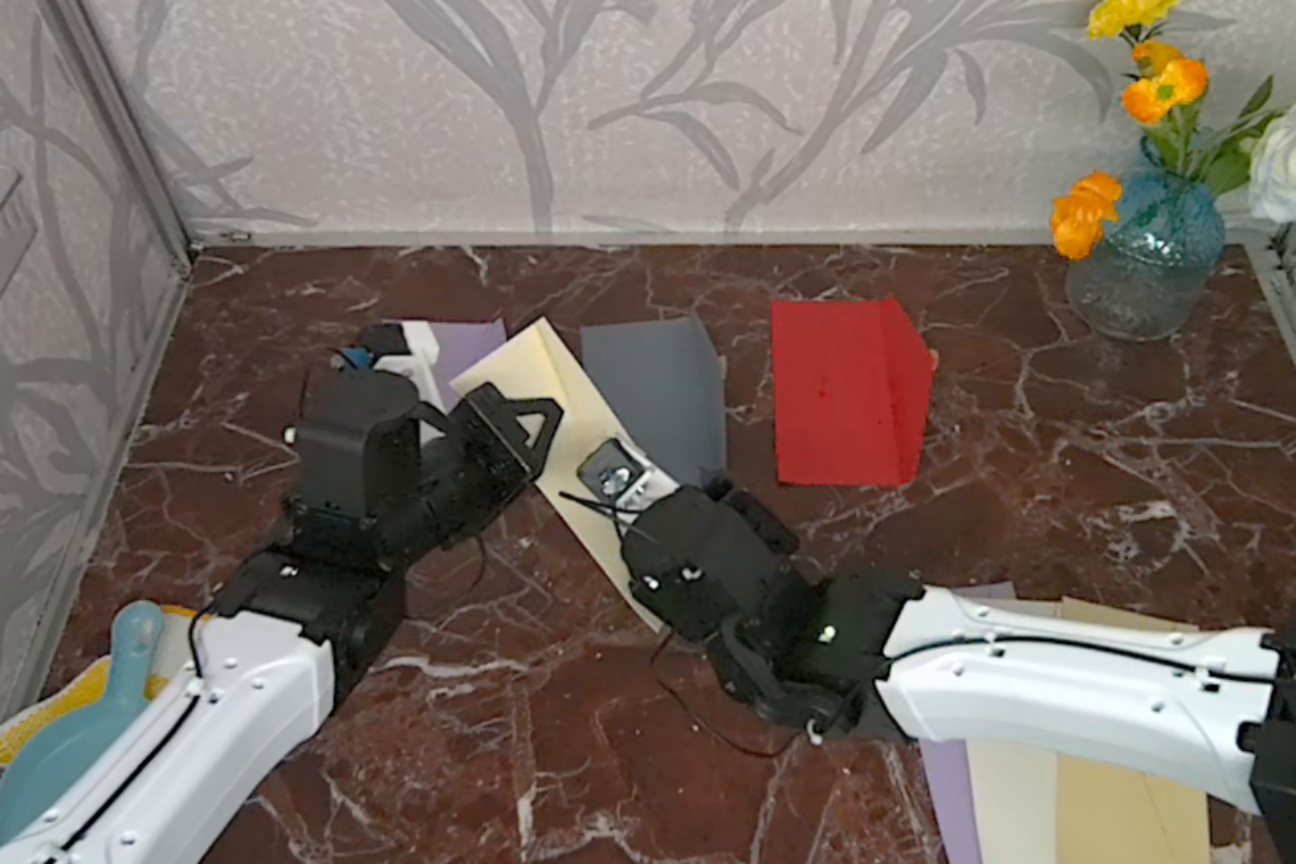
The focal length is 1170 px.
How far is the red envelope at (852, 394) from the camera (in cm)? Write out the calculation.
Real span ≈ 14.7 cm
Endpoints: (774, 398), (931, 390)
Span in the image = √((931 - 774)² + (398 - 390)²) = 157 px
Depth = focal length × real span / span in the image = 1170 × 14.7 / 157 = 109.5 cm
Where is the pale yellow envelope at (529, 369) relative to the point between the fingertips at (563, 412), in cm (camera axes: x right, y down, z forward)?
-2.6, -3.0, 2.0
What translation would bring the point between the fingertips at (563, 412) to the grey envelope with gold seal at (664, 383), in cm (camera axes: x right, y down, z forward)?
6.6, -1.0, 29.5
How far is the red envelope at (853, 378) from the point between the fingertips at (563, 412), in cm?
38.8
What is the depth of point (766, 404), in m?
1.100
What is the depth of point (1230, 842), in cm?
84.9
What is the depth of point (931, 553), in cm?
100.3
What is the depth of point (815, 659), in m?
0.602
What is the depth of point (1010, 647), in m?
0.551
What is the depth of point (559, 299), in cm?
119.1
